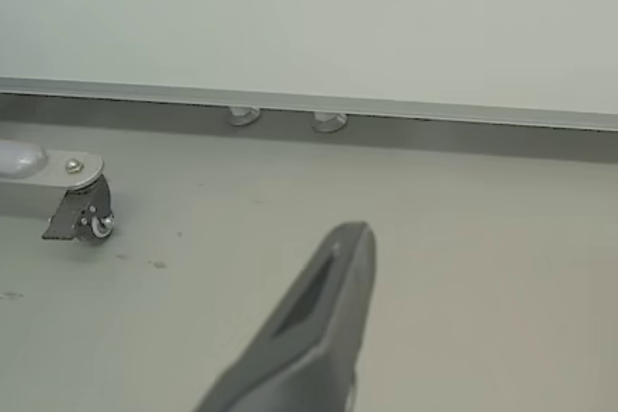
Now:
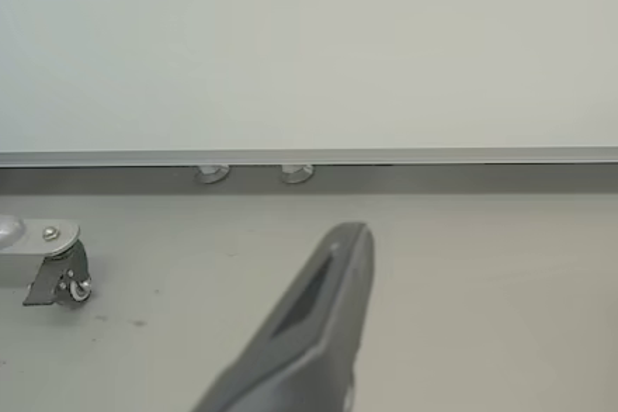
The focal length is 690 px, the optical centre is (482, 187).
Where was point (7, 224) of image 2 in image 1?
[30, 153]
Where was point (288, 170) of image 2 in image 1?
[320, 118]
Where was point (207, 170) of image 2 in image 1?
[237, 112]
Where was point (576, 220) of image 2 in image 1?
out of view
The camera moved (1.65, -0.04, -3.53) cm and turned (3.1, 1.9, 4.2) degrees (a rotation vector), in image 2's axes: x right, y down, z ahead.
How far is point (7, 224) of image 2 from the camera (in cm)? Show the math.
Same point in image 1: (30, 153)
Lens distortion: too large to triangulate
Estimated depth ≈ 65.1 cm
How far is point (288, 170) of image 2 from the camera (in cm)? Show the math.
Same point in image 1: (320, 118)
Lens distortion: small
With the camera's turn undone = (320, 118) rotated by (-3.1, -1.9, -4.2) degrees = (293, 168)
Disparity in x = 293 − 288 = 5 px, too small to triangulate
Estimated depth ≈ 79.9 cm
